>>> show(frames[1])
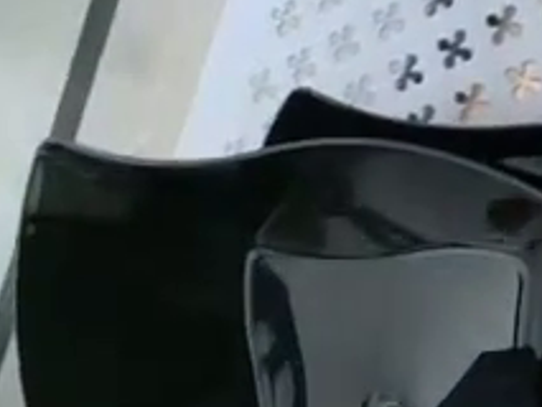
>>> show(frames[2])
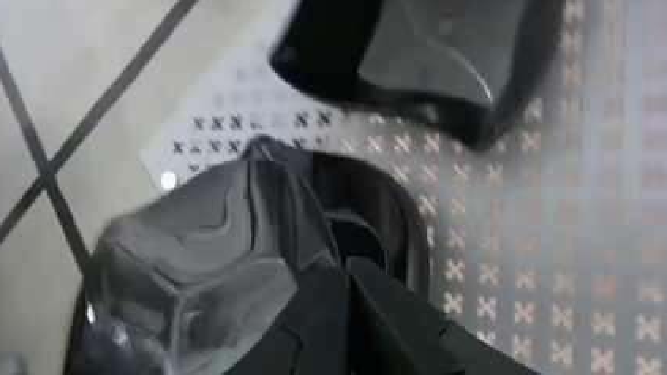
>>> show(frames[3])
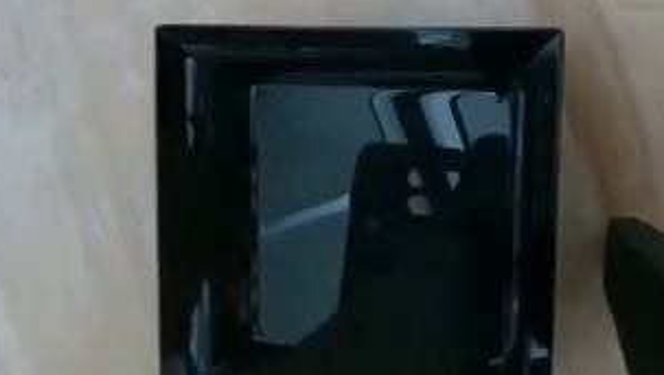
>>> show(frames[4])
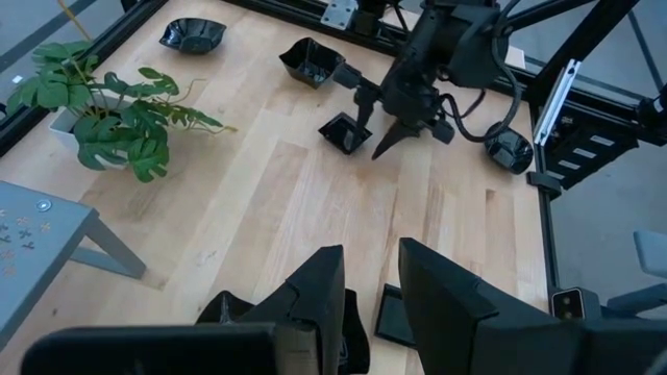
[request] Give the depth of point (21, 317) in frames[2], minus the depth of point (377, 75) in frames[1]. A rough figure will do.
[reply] 155 centimeters
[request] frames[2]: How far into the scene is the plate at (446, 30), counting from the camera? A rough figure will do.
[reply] 19 centimeters
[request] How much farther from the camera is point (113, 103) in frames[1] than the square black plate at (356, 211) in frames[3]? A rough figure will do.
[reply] 155 centimeters
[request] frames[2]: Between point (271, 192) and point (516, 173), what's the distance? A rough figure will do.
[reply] 9 centimeters
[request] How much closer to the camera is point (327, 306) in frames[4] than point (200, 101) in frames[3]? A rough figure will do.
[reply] 4 centimeters
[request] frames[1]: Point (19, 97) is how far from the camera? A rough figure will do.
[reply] 182 centimeters
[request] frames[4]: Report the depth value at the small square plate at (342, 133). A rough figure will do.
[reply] 51 centimeters
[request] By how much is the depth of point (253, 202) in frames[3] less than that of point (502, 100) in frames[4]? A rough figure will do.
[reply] 55 centimeters
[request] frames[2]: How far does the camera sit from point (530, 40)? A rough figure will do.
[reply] 18 centimeters
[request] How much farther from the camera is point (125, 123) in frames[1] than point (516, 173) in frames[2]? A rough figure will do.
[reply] 145 centimeters
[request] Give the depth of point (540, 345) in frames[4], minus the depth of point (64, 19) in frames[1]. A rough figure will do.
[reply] -169 centimeters
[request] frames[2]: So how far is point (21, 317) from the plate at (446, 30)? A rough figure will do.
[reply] 198 centimeters
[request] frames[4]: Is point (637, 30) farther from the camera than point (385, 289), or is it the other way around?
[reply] Point (637, 30)
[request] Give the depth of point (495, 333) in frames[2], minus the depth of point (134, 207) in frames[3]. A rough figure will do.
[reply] 4 centimeters
